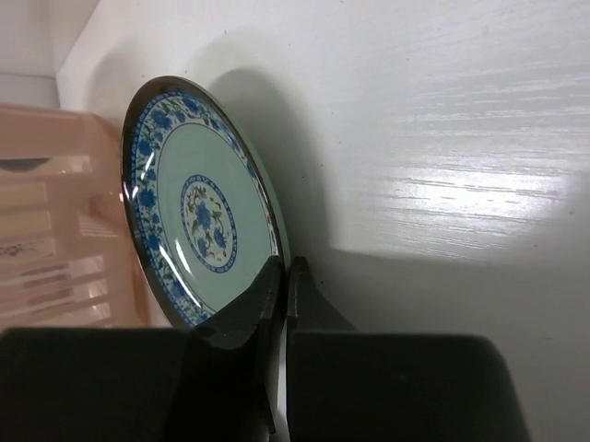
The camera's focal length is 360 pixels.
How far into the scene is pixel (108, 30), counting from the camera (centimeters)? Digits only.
30.4
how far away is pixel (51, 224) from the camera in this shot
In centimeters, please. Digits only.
28.8
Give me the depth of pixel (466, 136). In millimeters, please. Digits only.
88
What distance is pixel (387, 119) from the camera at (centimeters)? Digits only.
10.4
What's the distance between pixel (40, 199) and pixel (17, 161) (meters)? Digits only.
0.031
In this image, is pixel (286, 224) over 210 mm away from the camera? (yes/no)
No
